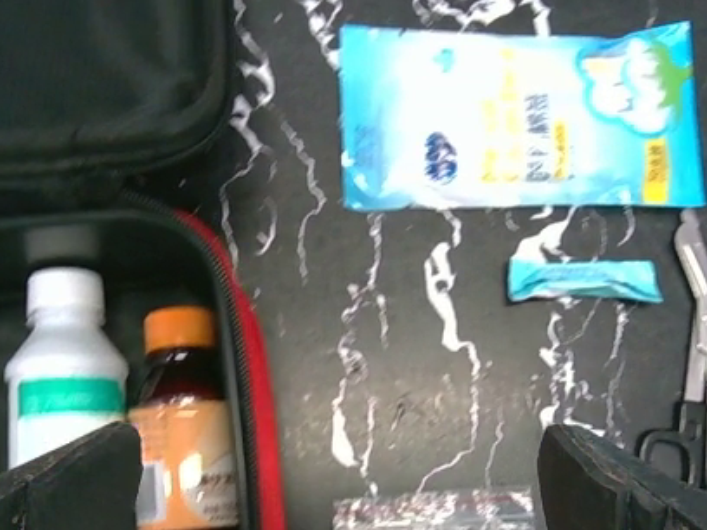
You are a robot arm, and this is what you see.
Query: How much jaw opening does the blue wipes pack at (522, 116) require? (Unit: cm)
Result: roughly 8.4 cm
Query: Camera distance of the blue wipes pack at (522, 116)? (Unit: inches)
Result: It's about 12.9 in away.
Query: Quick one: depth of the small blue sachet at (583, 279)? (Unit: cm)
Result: Looks like 32.5 cm.
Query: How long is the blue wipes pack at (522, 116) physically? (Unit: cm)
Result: My estimate is 17.8 cm.
